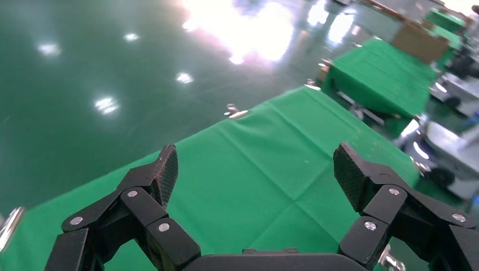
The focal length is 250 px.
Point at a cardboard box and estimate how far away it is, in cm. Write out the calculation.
Position in the image: (426, 46)
Edge pixels: (401, 28), (445, 53)
Apparent size = sqrt((445 - 401)^2 + (53 - 28)^2) = 51 px
Real size ≈ 41.3 cm
Depth = focal length * real size / apparent size = 250 * 41.3 / 51 = 202.5 cm
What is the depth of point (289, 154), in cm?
84.1
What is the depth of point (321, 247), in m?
0.635
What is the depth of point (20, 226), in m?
0.546
